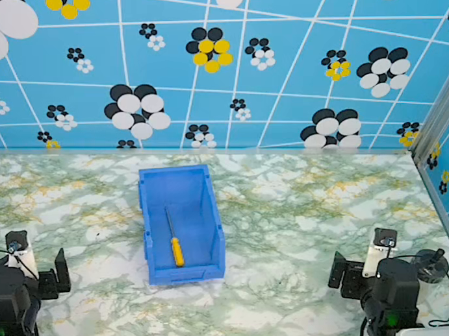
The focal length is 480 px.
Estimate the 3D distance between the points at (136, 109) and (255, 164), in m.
0.327
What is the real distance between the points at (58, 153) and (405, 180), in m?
0.863
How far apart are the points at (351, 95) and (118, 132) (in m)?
0.573
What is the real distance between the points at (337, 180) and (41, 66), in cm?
75.0
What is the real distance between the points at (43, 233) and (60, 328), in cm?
23.6
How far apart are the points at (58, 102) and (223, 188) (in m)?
0.450
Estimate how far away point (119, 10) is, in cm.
98.3
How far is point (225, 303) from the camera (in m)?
0.963
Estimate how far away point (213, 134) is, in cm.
123.6
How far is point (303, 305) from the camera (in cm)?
95.6
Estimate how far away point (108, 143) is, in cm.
124.4
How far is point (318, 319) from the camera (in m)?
0.938
